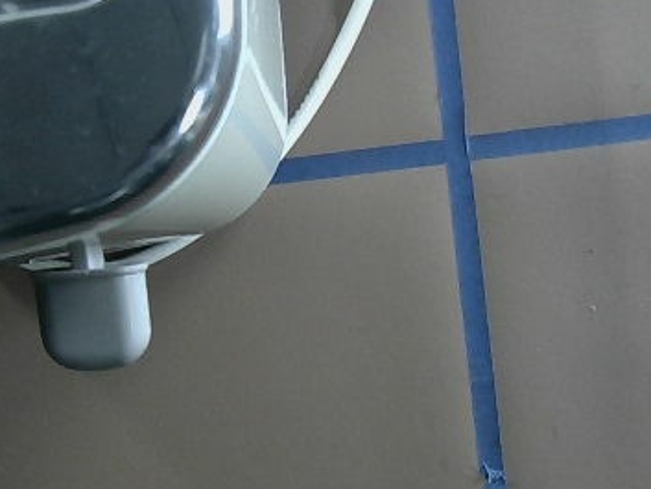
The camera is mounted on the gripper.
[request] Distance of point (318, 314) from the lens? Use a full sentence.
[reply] Along the camera's viewing axis, point (318, 314) is 347mm out.
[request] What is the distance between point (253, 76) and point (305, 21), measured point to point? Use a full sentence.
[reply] Between point (253, 76) and point (305, 21), the distance is 142mm.
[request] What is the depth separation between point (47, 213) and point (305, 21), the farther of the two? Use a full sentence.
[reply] Relative to the camera, point (305, 21) is deeper than point (47, 213) by 180mm.
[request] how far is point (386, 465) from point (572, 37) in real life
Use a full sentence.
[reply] Point (386, 465) lies at a distance from point (572, 37) of about 187mm.
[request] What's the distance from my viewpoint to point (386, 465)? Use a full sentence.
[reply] From the lens, point (386, 465) is about 347mm away.
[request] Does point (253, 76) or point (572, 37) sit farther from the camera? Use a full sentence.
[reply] Looking at point (253, 76) and point (572, 37), the one further back is point (572, 37).
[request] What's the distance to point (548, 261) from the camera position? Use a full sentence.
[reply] Relative to the camera, point (548, 261) sits at a depth of 345mm.
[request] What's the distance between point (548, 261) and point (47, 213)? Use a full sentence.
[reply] Point (47, 213) lies at a distance from point (548, 261) of about 231mm.
